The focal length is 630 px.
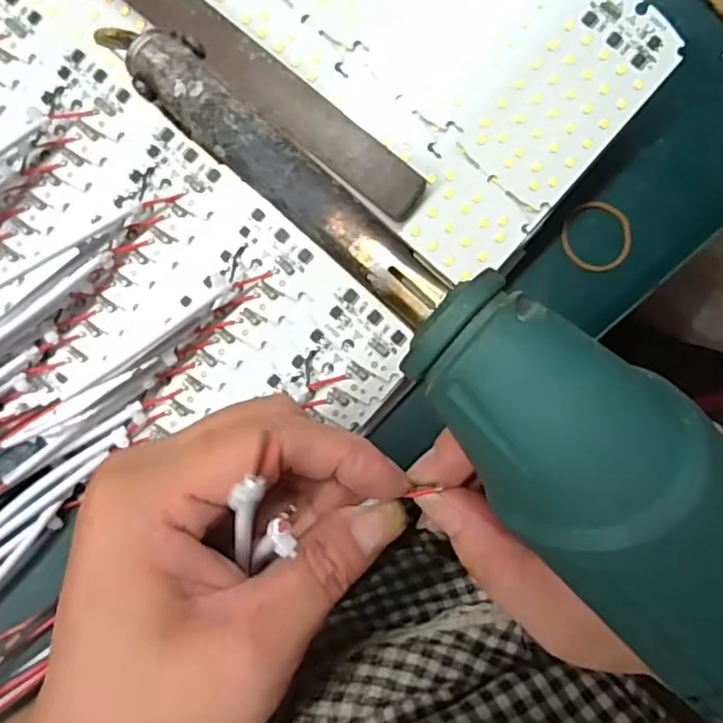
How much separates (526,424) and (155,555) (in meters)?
0.10

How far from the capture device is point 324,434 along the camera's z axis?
18.0cm

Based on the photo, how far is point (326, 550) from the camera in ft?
0.60

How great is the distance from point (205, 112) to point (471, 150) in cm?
14.5

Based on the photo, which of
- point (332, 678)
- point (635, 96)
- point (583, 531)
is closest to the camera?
point (583, 531)

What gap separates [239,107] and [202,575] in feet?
0.38

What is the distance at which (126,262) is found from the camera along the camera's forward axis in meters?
0.27

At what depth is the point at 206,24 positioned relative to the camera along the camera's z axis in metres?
0.24

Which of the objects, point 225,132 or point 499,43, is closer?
point 225,132

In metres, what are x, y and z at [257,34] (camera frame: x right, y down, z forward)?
(-0.042, -0.133, 0.249)

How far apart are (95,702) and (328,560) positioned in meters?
0.07

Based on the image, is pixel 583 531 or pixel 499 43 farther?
pixel 499 43

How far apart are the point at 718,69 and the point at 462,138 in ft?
0.46

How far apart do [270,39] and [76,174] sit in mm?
100

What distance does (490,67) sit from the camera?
24.1 cm

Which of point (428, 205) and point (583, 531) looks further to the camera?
point (428, 205)

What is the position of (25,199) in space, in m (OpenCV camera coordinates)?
(-0.143, -0.070, 0.275)

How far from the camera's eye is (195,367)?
0.27m

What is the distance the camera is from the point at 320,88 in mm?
249

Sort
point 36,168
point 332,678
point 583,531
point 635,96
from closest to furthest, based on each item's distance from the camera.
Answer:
1. point 583,531
2. point 635,96
3. point 36,168
4. point 332,678

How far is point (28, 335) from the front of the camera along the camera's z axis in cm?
27.5

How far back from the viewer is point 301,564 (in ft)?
0.59

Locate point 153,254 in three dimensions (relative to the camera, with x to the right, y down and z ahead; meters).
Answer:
(-0.087, -0.046, 0.268)
